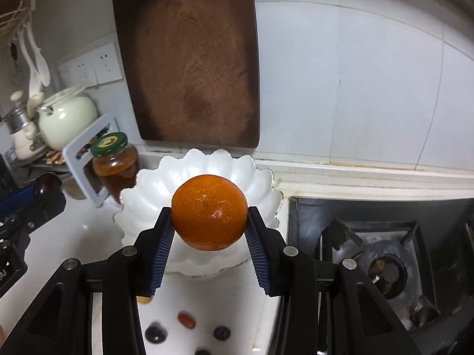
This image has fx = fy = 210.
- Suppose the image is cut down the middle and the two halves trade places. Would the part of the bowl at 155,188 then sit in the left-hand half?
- no
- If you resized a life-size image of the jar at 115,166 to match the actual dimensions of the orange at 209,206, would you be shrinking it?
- yes
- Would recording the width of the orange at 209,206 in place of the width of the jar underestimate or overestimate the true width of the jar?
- underestimate
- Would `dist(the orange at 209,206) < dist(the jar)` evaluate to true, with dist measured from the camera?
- yes
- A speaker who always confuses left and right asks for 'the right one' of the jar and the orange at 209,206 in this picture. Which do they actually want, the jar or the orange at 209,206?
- the jar
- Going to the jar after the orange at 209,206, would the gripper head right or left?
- left
